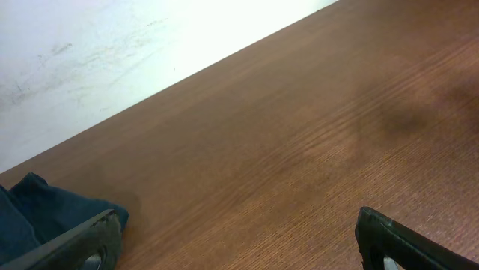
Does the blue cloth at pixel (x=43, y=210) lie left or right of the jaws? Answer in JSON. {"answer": "left"}
